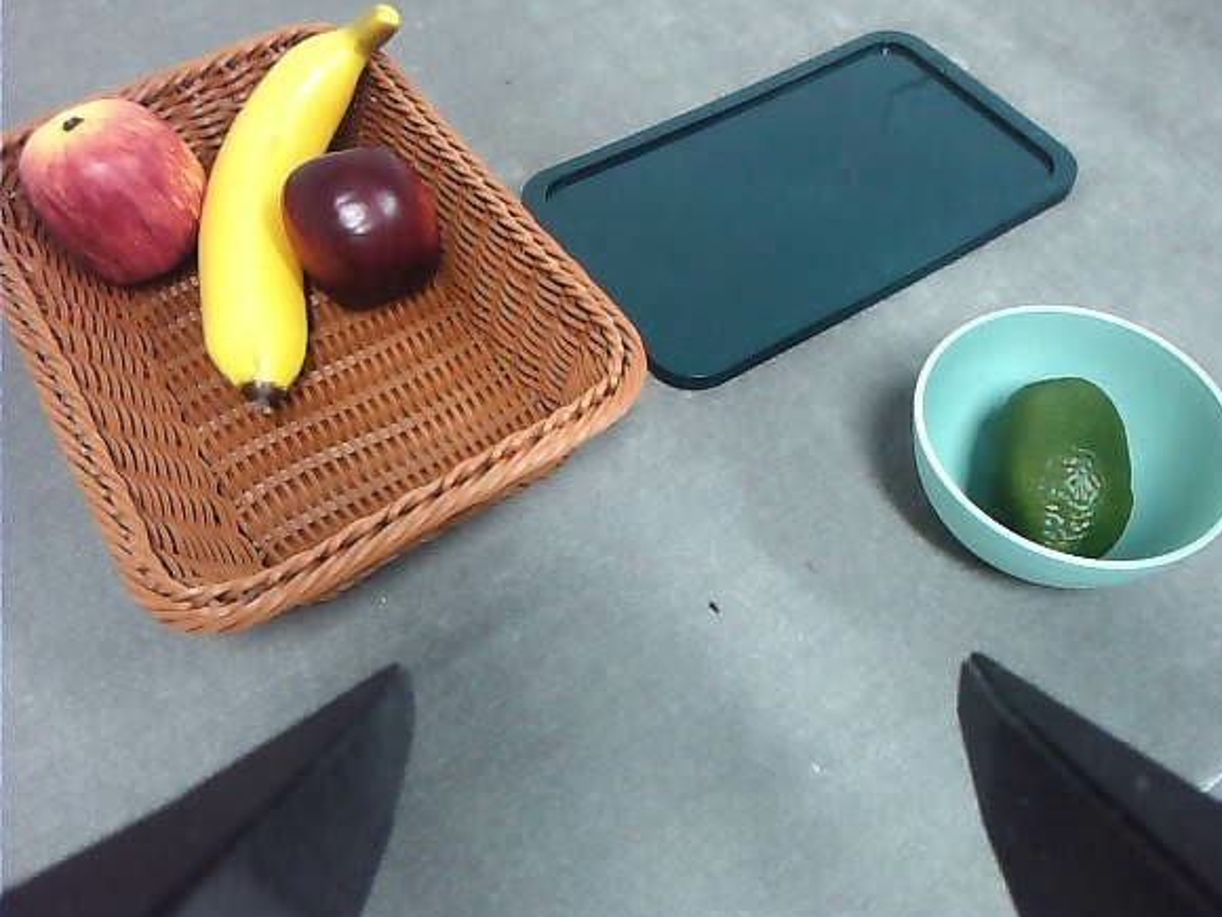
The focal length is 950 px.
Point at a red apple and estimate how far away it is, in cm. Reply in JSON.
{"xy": [114, 182], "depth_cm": 40.0}
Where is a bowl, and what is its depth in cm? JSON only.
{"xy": [1187, 445], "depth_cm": 37.7}
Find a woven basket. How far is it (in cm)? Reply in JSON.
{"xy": [437, 401], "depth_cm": 41.7}
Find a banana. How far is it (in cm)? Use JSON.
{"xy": [255, 319], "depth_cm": 39.3}
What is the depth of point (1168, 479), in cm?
37.7
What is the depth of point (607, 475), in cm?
40.9
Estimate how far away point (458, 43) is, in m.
0.579
